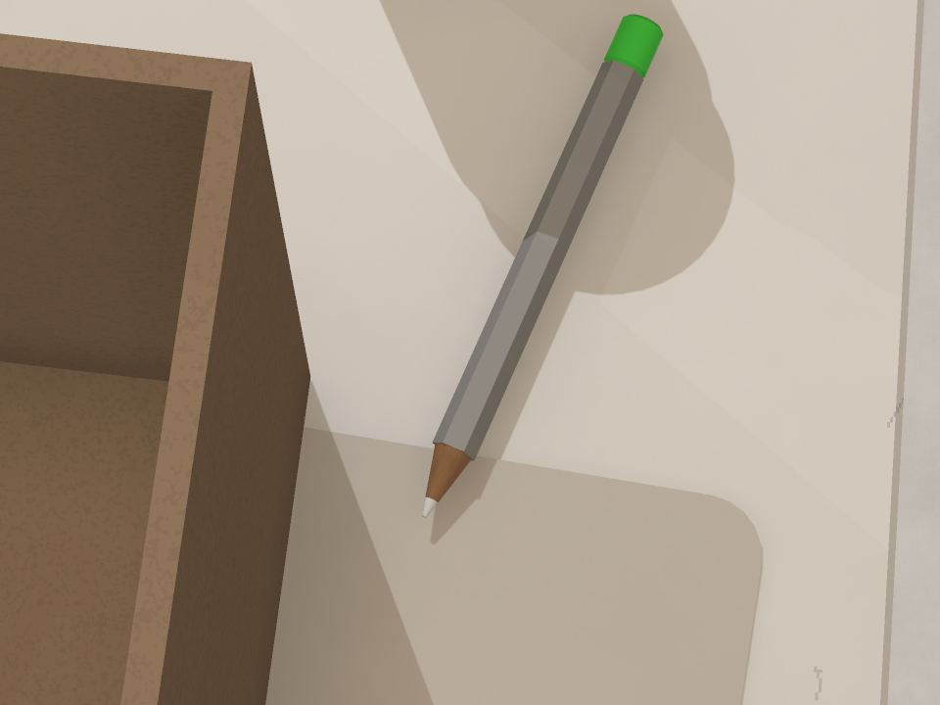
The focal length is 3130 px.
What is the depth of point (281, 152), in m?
0.770
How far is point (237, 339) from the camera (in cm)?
57.2
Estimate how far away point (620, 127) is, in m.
0.764
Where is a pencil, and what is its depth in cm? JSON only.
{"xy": [541, 254], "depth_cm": 75.1}
